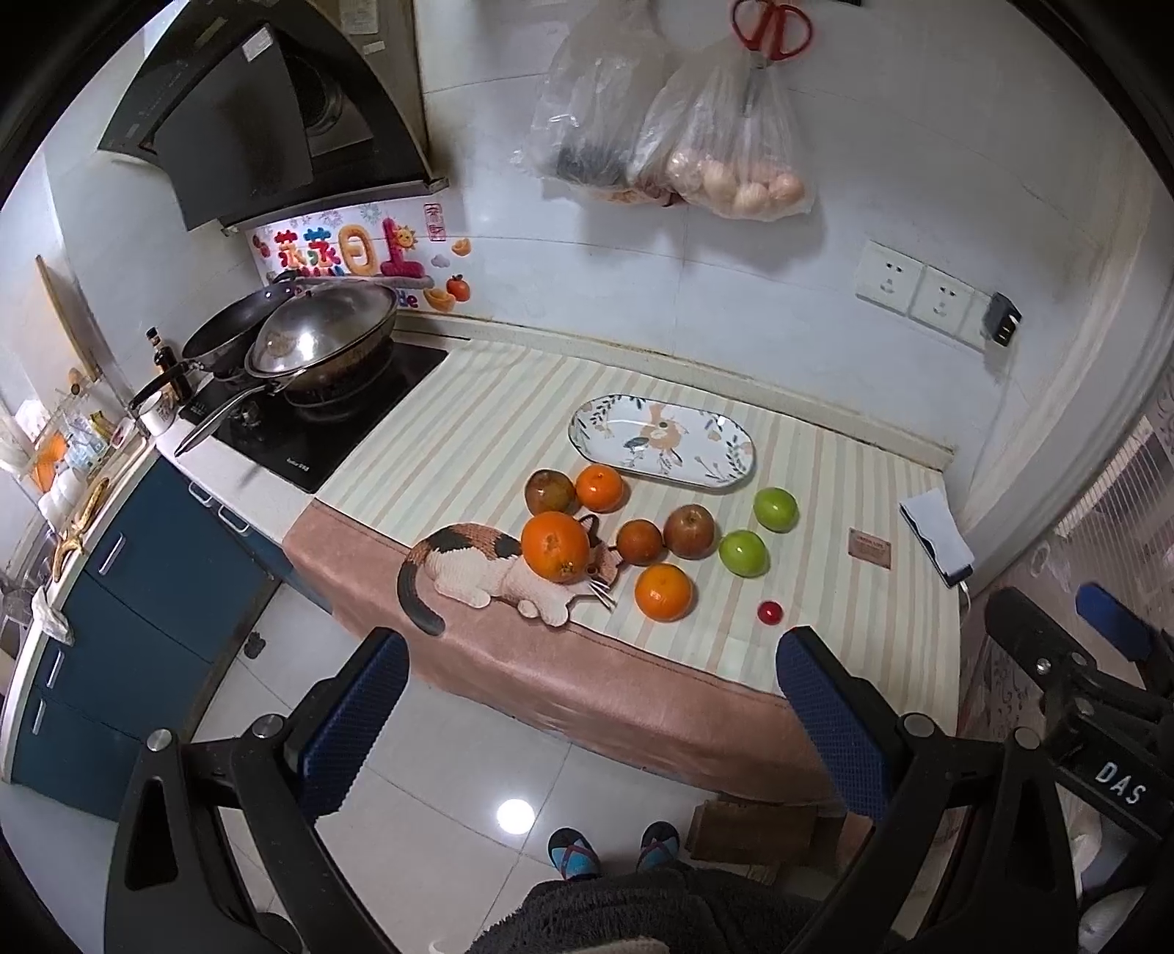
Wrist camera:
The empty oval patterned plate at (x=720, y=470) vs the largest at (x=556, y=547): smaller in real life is the largest.
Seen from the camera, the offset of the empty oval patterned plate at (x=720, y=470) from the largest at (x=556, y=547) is 227 mm right, 94 mm up and 149 mm forward.
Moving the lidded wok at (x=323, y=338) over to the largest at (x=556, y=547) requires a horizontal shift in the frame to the right.
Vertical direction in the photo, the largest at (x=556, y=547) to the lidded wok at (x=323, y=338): up.
